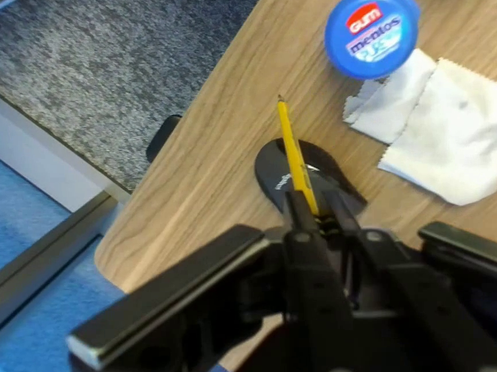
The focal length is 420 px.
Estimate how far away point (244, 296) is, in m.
0.120
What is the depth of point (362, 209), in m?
0.390
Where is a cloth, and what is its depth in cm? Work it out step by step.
Position in the image: (451, 152)
Opposite edges: (411, 181), (460, 66)
Size in the image = sqrt((460 - 411)**2 + (181 - 66)**2) = 125 px
True size ~ 10.1 cm
Depth = focal length * true size / size in the image = 420 * 10.1 / 125 = 33.9 cm
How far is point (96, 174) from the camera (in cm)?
133.2
